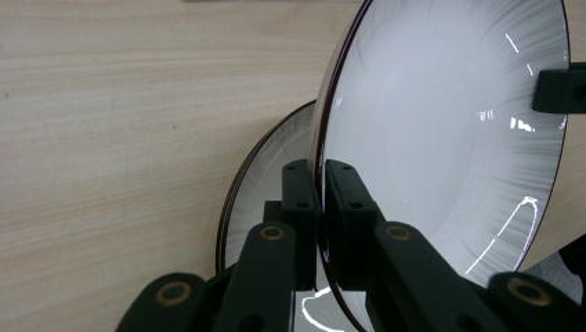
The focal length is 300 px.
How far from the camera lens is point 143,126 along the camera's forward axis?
0.17 metres

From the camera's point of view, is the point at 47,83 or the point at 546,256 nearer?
the point at 47,83

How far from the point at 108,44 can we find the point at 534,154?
0.26m

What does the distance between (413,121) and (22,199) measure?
19.3cm

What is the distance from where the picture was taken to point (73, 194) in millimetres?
149

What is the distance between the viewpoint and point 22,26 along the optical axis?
0.15 meters

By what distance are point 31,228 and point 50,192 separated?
0.059 ft

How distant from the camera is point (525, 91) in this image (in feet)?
0.57

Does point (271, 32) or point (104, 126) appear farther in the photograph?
point (271, 32)

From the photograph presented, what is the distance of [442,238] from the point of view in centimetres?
17.1

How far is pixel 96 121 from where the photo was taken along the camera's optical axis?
0.16 m

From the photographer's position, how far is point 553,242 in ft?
1.04

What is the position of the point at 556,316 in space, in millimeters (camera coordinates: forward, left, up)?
(52, -45, -26)

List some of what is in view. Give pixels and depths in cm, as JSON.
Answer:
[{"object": "plate", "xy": [448, 139], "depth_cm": 16.7}]

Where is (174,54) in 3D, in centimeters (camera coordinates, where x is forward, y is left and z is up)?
(17.7, 7.0, 6.6)

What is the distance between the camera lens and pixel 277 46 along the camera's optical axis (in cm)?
20.7

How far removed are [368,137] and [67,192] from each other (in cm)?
14.9

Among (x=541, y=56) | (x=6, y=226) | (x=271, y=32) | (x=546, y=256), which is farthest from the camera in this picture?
(x=546, y=256)
